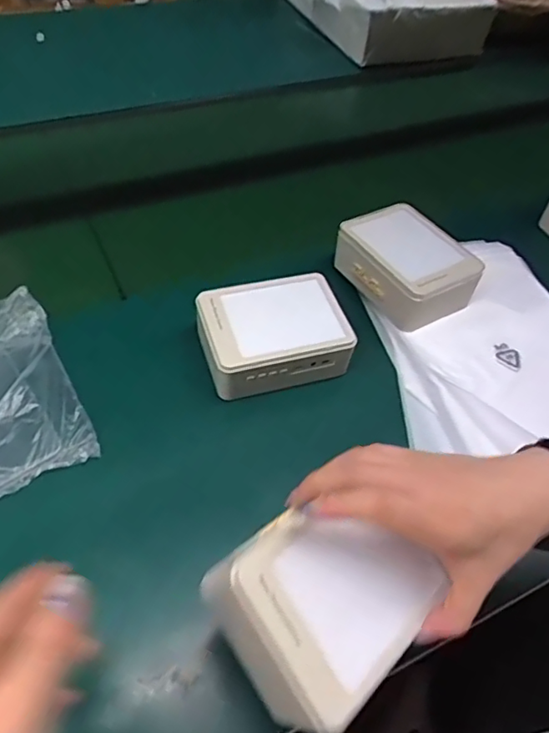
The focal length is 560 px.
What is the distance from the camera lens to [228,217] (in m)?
0.78

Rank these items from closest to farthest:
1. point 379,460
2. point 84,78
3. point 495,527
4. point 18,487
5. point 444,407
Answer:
point 495,527, point 379,460, point 18,487, point 444,407, point 84,78

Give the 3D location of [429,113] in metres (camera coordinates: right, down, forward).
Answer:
(0.310, -0.507, 1.125)

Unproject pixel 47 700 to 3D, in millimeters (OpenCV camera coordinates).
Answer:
(-96, 141, 239)

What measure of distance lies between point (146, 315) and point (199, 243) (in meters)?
0.17

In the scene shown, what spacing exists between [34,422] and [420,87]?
3.031 ft

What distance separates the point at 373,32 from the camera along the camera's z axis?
1165 mm

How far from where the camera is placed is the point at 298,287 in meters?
0.58

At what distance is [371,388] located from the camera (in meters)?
0.58

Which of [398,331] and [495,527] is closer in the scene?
[495,527]

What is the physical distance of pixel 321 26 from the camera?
113.2cm

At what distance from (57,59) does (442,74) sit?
0.70 meters

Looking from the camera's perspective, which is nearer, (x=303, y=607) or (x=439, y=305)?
(x=303, y=607)

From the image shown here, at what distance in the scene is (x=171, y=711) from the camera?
454mm

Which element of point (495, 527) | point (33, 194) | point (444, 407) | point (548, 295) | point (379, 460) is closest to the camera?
point (495, 527)

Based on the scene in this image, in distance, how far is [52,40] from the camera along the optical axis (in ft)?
3.35

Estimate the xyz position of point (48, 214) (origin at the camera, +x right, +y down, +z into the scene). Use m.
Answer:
(-0.326, -0.220, 0.813)

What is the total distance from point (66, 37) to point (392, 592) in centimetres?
110.1

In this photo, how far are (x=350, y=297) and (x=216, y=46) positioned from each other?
26.75 inches

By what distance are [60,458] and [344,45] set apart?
988 mm

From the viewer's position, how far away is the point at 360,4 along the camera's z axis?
101.7 cm

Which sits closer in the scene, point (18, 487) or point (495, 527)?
point (495, 527)

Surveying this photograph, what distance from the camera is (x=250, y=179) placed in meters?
0.82
